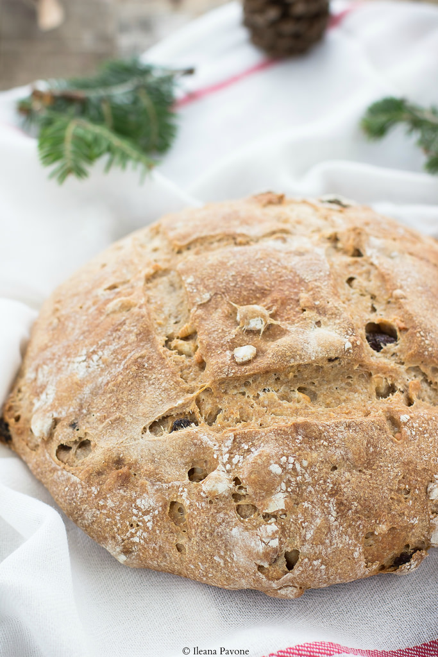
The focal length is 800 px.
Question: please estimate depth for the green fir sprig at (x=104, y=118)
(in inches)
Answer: 21.5 inches

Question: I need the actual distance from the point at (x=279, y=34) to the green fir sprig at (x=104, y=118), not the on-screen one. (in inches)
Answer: 5.6 inches

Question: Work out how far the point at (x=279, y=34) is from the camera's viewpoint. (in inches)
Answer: 22.8 inches

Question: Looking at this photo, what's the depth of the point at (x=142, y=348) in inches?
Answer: 15.8 inches

